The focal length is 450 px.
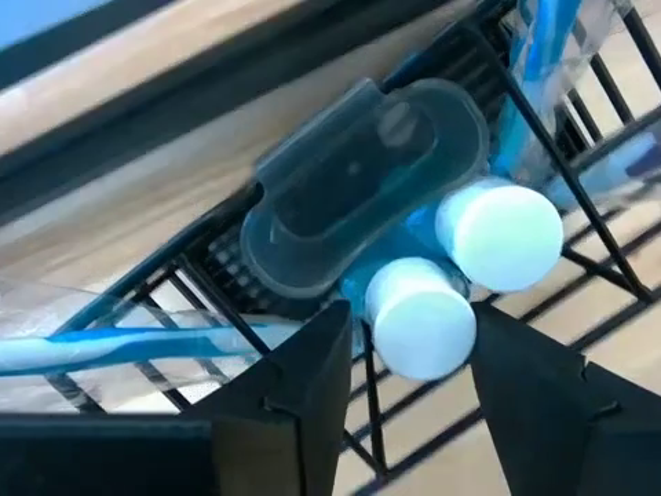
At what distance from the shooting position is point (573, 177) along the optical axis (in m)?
0.103

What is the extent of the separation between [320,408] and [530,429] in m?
0.035

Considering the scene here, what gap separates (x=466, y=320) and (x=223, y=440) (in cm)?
6.5

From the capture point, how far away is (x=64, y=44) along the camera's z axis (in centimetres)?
18.8

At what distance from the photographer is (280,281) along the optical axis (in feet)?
0.332

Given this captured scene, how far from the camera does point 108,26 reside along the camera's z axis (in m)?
0.184

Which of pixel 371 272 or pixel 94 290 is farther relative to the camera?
pixel 94 290

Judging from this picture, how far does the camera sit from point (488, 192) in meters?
0.086

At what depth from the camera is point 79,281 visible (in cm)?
20.7

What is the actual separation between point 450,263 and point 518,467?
0.146ft

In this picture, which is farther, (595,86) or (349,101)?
(595,86)

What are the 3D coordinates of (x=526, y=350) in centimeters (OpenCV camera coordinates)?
(3.5, 1.8, 7.5)

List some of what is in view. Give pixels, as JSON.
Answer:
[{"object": "clear case", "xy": [360, 186]}]

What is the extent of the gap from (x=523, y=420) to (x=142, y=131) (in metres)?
0.175

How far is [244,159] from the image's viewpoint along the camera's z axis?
0.190 m

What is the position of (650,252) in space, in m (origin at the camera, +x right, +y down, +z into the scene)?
(0.143, 0.002, 0.187)

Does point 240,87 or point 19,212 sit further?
point 19,212

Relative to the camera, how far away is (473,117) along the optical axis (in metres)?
0.089
